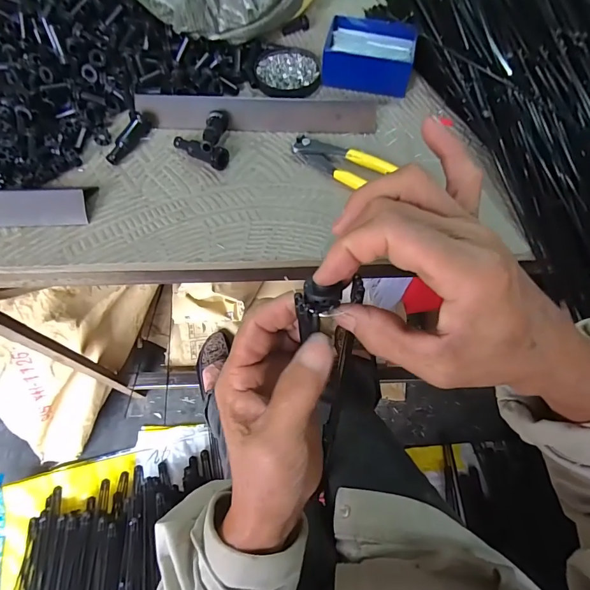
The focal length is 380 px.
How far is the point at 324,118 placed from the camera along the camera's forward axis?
45.6cm

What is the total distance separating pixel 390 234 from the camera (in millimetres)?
152

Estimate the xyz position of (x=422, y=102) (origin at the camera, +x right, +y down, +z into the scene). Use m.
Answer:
(0.164, -0.248, 0.490)

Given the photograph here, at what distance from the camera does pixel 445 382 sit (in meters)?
0.16

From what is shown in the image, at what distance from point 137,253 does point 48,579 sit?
0.95m

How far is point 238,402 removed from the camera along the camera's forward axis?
0.635ft

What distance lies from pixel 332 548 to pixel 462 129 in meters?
0.53

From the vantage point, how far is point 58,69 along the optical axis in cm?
44.9

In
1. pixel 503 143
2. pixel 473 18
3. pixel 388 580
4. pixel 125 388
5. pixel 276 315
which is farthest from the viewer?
pixel 125 388

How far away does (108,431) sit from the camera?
107.0cm

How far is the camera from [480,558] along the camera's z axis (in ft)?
1.32

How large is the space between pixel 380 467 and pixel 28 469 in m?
1.06

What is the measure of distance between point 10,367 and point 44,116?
0.55 m

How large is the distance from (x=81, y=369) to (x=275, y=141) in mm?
696

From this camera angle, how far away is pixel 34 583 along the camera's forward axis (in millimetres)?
901

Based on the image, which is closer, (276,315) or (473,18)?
(276,315)

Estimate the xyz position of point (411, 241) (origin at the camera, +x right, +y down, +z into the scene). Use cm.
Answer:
(4.6, -2.1, 15.0)

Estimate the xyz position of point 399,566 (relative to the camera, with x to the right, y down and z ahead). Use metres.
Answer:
(0.108, 0.280, 0.393)

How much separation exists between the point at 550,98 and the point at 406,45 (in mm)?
189

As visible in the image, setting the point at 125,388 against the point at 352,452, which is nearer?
the point at 352,452

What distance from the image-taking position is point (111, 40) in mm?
455

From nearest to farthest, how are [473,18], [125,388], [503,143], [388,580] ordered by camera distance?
1. [388,580]
2. [503,143]
3. [473,18]
4. [125,388]

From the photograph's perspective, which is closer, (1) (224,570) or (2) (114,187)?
(1) (224,570)
